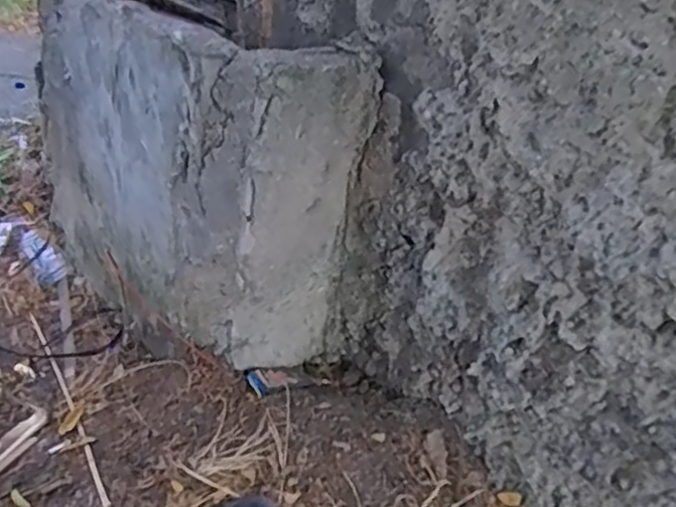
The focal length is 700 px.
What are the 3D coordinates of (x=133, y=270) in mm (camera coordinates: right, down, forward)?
(-369, 29, 1209)

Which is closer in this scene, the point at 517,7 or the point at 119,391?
the point at 517,7

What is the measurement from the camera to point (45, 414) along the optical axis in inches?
43.13

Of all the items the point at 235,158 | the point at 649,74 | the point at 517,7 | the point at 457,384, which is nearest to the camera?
the point at 649,74

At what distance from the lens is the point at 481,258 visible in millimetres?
1005

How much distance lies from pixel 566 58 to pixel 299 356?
0.66 m

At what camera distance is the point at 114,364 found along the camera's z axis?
3.939 feet

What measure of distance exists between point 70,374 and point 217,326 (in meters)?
0.30

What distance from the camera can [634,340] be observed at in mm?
876

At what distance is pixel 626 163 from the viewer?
81.9 centimetres

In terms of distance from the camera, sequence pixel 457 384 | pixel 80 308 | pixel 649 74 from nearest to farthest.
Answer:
1. pixel 649 74
2. pixel 457 384
3. pixel 80 308

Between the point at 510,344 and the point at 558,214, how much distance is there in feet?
0.64

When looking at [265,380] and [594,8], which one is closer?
[594,8]

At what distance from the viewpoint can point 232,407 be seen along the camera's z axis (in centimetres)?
108.6

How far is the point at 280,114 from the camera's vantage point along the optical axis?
94.8cm

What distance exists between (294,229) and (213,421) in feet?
1.07

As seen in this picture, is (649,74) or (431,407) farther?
(431,407)

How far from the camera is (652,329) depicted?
2.808ft

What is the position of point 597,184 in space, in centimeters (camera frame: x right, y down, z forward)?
(29.4, -8.1, 85.2)

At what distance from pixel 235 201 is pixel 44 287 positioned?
61.5 centimetres

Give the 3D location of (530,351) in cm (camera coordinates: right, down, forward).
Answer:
(24.8, 12.9, 97.4)

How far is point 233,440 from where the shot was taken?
1.05 meters

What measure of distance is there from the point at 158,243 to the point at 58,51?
18.43 inches
